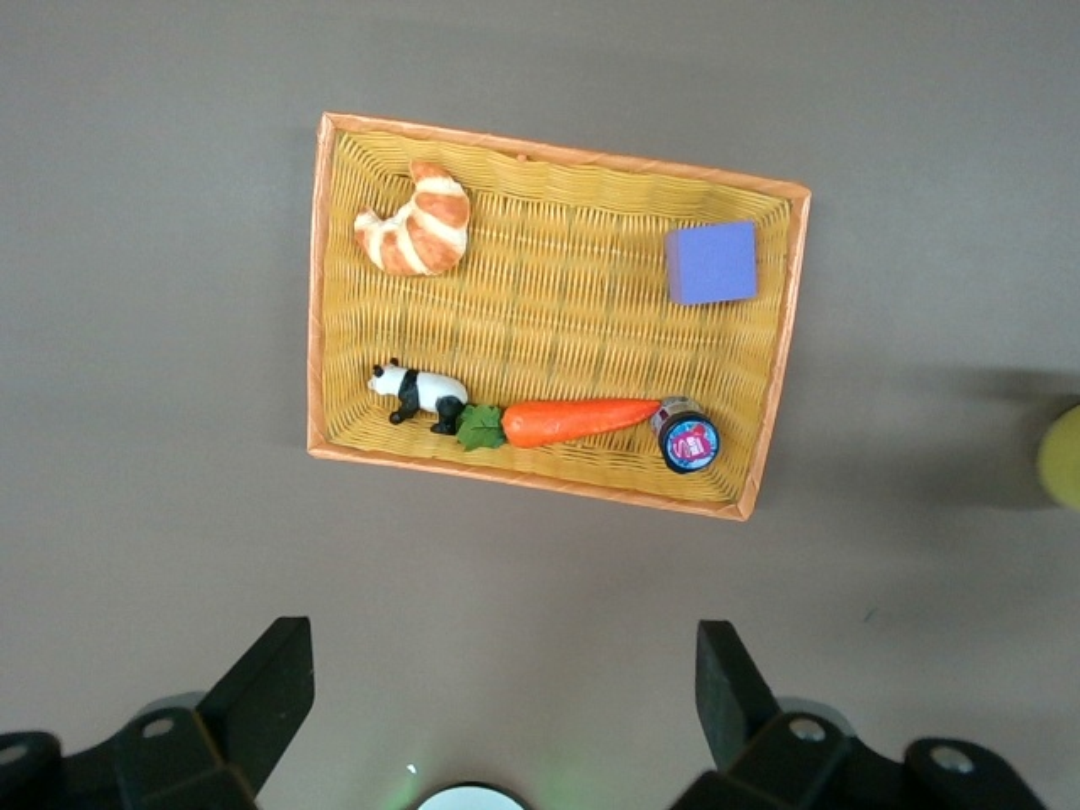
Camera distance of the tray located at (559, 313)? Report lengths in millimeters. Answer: approx. 598 mm
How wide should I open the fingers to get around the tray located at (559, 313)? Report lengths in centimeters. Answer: approx. 27.7 cm
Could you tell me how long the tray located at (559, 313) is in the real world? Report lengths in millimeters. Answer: approx. 397 mm
